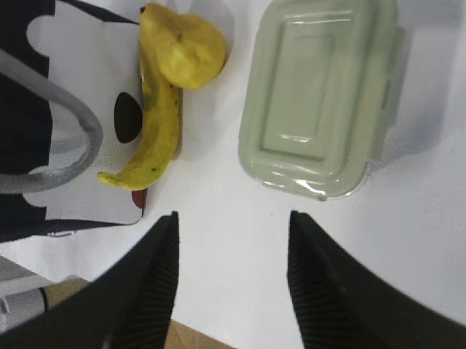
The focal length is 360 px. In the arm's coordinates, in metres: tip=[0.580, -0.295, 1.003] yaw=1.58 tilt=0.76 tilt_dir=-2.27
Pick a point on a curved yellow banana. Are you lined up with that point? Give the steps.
Curved yellow banana: at (146, 167)
Where the gripper would land if lowered vertically: (370, 200)
Gap right in the image ≈ -0.201 m
Gap up in the image ≈ 0.029 m
Image right, in the arm's axes = (cos(yaw), sin(yaw)) = (cos(1.58), sin(1.58)) = (-0.009, 1.000)
Image up, in the arm's axes = (-sin(yaw), cos(yaw)) = (-1.000, -0.009)
Move = gap right × image right + gap up × image up = -0.201 × (-0.009, 1.000) + 0.029 × (-1.000, -0.009) = (-0.027, -0.201) m
Target = tip + move = (0.580, -0.295) + (-0.027, -0.201) = (0.553, -0.496) m
Length of the move = √((-0.027)² + (-0.201)²) = 0.203 m
Lined up (within 0.02 m)? 0.203 ≥ 0.02, so no
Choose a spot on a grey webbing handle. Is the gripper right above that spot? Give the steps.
Grey webbing handle: at (13, 68)
Where the gripper would land if lowered vertically: (370, 200)
Gap right in the image ≈ -0.240 m
Gap up in the image ≈ 0.108 m
Image right, in the arm's axes = (cos(yaw), sin(yaw)) = (cos(1.58), sin(1.58)) = (-0.009, 1.000)
Image up, in the arm's axes = (-sin(yaw), cos(yaw)) = (-1.000, -0.009)
Move = gap right × image right + gap up × image up = -0.240 × (-0.009, 1.000) + 0.108 × (-1.000, -0.009) = (-0.106, -0.241) m
Target = tip + move = (0.580, -0.295) + (-0.106, -0.241) = (0.474, -0.536) m
Length of the move = √((-0.106)² + (-0.241)²) = 0.263 m
Lined up (within 0.02 m)? 0.263 ≥ 0.02, so no
